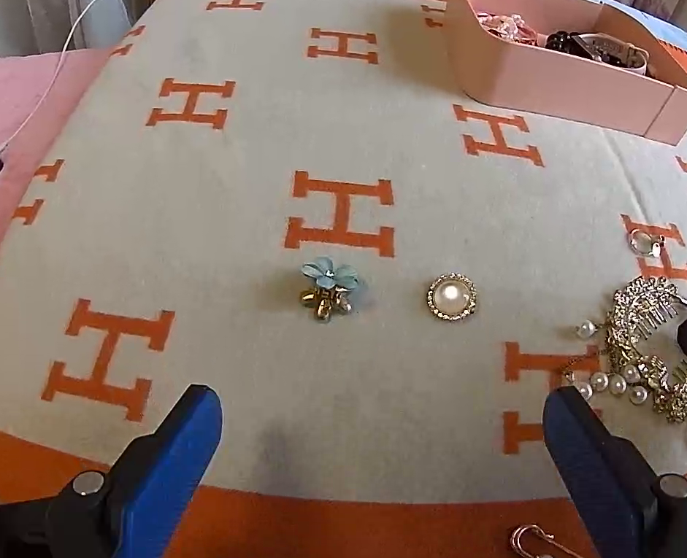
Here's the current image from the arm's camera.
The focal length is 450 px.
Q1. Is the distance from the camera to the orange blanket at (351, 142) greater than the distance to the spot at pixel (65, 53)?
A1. no

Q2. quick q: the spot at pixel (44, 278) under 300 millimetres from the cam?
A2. yes

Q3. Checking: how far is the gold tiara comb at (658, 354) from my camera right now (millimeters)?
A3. 166 millimetres

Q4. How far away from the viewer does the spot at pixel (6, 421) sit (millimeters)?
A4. 133 millimetres

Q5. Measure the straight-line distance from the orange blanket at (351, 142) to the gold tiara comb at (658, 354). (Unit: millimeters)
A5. 181 millimetres

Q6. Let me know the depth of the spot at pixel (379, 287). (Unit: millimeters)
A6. 176 millimetres

